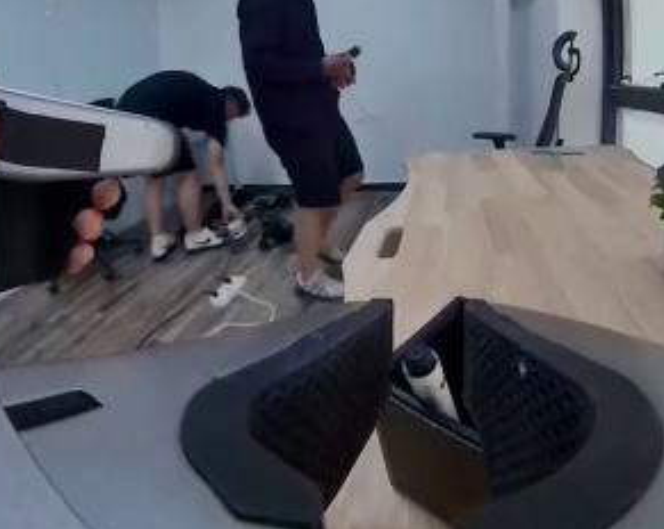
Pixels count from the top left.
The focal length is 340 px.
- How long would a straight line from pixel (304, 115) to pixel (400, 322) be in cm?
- 102.7 centimetres
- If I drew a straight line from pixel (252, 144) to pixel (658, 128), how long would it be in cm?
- 318.1 centimetres
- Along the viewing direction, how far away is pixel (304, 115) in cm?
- 121.0 centimetres
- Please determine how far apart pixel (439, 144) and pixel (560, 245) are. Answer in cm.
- 245.0 centimetres
